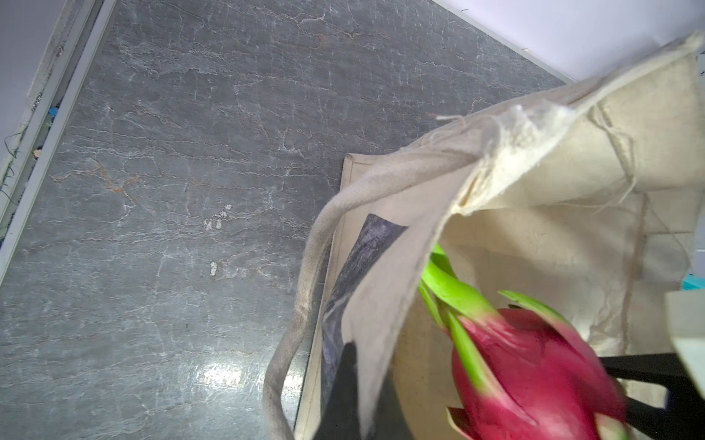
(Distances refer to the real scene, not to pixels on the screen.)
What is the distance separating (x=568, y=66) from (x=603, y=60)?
0.181 ft

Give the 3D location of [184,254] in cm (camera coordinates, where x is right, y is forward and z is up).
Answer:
(-19.2, 27.5, -3.9)

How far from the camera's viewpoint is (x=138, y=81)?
278 mm

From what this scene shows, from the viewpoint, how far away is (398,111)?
38.2 centimetres

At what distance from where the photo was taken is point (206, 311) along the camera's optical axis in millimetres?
277

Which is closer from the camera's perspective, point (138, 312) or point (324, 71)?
point (138, 312)

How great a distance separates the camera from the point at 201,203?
0.936 ft

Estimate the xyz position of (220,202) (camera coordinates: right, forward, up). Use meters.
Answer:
(-0.161, 0.292, 0.015)

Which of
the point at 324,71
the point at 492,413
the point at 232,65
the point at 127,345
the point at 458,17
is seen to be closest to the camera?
the point at 492,413

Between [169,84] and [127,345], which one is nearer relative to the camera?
[127,345]

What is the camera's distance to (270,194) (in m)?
0.310

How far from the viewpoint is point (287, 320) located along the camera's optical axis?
0.302 metres

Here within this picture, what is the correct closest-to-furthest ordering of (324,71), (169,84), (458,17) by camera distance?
(169,84), (324,71), (458,17)

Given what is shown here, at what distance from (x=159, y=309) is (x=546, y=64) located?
0.756 m

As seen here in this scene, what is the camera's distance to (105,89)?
0.268 m

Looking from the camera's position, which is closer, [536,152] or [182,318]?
[536,152]

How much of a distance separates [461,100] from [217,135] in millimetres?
382

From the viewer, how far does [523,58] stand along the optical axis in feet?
1.590

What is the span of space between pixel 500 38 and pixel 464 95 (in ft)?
0.512

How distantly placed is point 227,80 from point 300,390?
36.7cm

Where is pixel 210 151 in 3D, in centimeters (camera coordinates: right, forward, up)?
(-17.4, 29.3, 7.2)

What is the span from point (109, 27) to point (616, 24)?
76.3 cm

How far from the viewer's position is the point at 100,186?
0.847 ft
